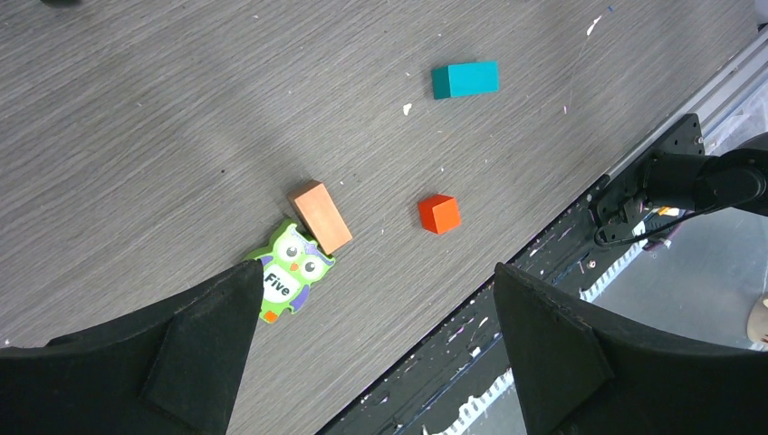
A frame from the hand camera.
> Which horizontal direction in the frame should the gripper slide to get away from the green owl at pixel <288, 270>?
right
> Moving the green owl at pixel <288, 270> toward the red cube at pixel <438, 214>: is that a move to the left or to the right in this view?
right
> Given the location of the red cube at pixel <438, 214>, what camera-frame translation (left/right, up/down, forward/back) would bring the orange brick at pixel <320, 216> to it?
right 3.7 inches / up 0.1 inches / forward 1.7 inches
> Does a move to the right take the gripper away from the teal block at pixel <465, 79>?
nope
